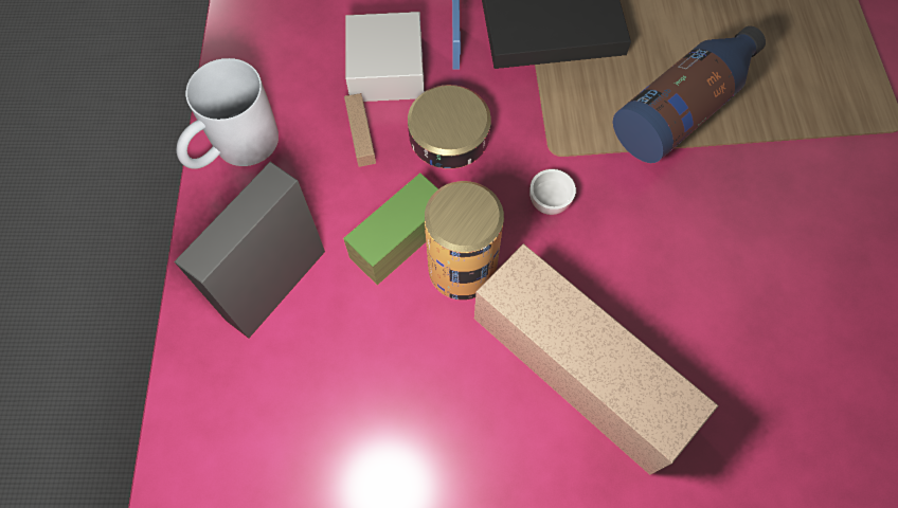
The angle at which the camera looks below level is 66°.
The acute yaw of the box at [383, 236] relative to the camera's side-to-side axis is 45°.
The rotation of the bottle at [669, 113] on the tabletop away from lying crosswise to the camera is 42°.
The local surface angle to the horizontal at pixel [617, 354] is 0°.
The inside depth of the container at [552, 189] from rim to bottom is 1.5 cm.
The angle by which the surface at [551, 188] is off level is 0°.
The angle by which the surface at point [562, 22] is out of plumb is 90°.
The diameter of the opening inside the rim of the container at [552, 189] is 3.9 cm.
